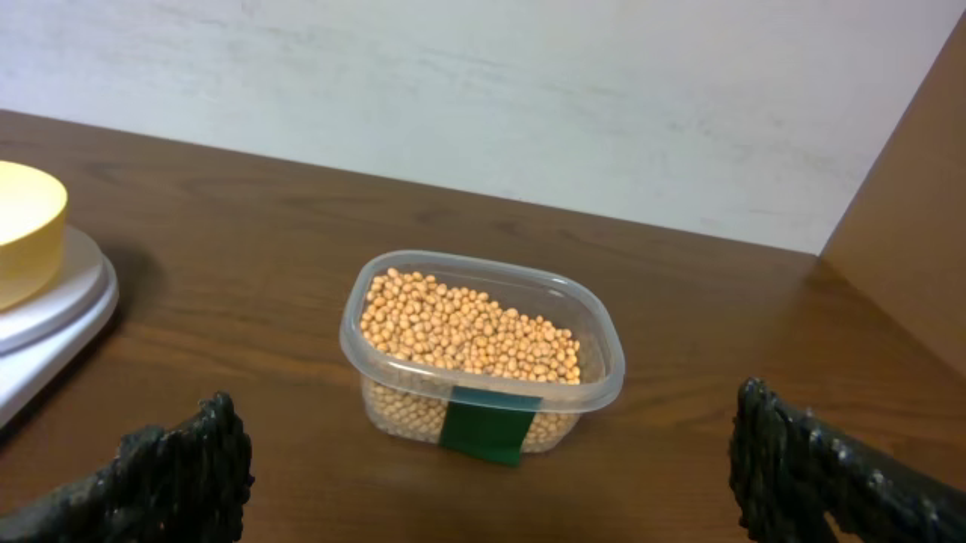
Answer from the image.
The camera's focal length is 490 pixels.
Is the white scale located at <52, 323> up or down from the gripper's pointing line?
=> To aim directly at the white scale located at <52, 323>, the end effector must shift, in its own frame, down.
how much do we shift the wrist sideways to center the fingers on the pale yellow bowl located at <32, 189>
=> Roughly 26.3 centimetres to the left.
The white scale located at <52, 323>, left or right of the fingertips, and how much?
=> For the white scale located at <52, 323>: 23.4 centimetres to the left.
